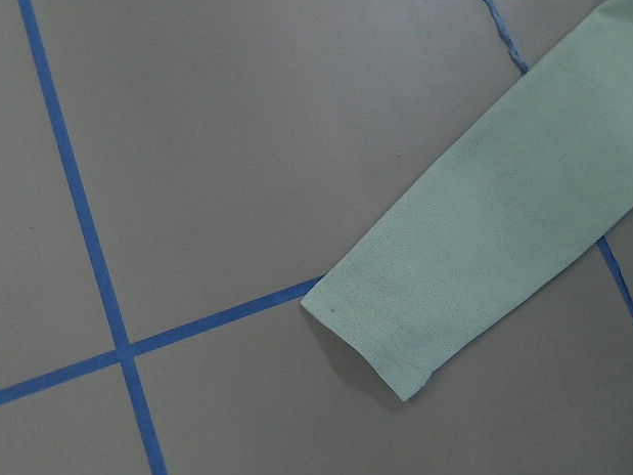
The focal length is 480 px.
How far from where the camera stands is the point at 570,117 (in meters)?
0.435

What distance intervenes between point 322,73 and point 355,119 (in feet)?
0.165

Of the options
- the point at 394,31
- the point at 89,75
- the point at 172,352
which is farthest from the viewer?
the point at 394,31

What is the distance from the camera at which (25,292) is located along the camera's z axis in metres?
0.348

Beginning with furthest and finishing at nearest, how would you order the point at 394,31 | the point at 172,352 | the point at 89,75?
the point at 394,31
the point at 89,75
the point at 172,352

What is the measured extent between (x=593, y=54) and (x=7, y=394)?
22.58 inches

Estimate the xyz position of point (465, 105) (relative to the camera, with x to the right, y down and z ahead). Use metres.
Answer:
(0.133, -0.117, 0.425)

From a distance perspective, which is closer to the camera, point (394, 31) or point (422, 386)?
point (422, 386)

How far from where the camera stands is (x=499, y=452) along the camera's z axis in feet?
1.196

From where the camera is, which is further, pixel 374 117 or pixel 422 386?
pixel 374 117

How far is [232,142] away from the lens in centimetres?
39.1

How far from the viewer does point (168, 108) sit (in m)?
0.390

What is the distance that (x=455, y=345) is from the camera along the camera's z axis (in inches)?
14.69

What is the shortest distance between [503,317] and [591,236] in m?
0.109

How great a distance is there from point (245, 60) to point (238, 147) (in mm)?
80

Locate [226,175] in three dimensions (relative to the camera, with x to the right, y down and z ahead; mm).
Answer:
(-73, -50, 385)

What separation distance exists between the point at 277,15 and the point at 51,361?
335 millimetres

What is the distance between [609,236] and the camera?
1.360ft

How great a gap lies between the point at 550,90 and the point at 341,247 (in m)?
0.248

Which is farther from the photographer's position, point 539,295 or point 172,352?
point 539,295

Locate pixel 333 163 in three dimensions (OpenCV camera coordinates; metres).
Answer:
(0.015, -0.062, 0.398)

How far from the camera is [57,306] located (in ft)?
1.144

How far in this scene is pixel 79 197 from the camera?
14.43 inches
